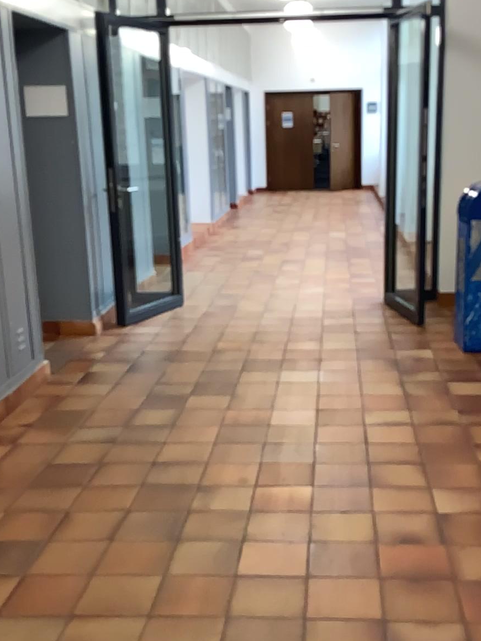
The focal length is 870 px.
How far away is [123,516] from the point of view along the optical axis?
3.48 meters

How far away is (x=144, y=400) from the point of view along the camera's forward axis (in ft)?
16.1

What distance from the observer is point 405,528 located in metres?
3.28

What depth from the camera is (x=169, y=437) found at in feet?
14.2

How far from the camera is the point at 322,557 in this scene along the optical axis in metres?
3.08

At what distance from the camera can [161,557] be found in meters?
3.13

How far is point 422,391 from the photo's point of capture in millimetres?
4901

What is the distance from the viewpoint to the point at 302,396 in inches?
192

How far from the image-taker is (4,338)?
485 centimetres
